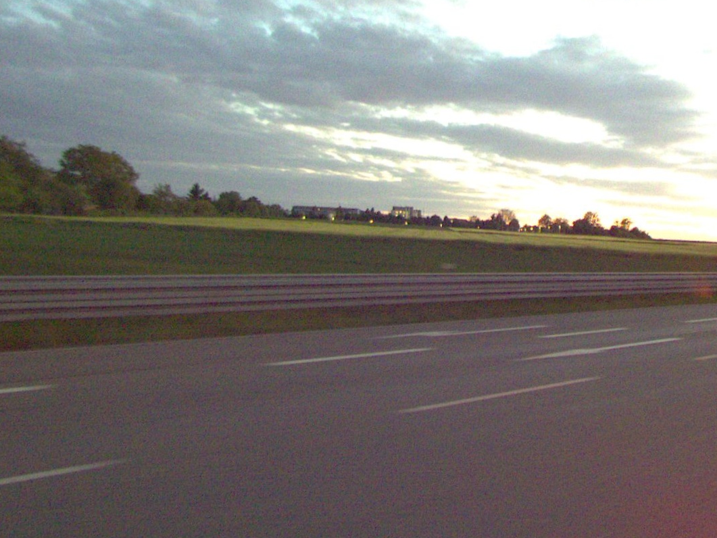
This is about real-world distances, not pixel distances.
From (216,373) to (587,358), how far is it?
5.51m

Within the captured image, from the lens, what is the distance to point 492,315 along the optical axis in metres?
19.1

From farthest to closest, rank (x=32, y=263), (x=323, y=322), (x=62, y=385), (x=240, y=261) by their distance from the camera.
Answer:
(x=240, y=261) → (x=32, y=263) → (x=323, y=322) → (x=62, y=385)

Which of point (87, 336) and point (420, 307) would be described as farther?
point (420, 307)

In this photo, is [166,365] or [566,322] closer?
[166,365]

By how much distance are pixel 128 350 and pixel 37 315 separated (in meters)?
2.00

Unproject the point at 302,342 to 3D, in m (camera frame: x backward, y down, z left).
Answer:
(-12.40, 1.27, 0.98)

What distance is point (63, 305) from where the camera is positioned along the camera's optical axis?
493 inches

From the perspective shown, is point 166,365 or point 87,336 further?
point 87,336

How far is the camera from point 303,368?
9474 millimetres

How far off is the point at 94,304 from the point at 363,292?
5931mm

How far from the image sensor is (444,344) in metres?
11.9

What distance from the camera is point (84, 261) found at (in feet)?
79.2

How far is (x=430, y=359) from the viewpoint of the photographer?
10139 millimetres

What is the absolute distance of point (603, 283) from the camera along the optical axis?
21.9 metres

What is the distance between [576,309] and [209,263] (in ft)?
45.2

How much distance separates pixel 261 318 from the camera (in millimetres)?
15146

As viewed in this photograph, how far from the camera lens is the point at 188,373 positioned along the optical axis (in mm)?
8939

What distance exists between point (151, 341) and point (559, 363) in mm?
7332

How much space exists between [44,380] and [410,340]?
608 cm

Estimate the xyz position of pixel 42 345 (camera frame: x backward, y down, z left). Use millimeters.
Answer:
(-12346, 1260, 5361)

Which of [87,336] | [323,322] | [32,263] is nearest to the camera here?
[87,336]

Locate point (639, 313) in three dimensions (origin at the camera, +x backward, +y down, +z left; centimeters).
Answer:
(-1897, 126, -830)
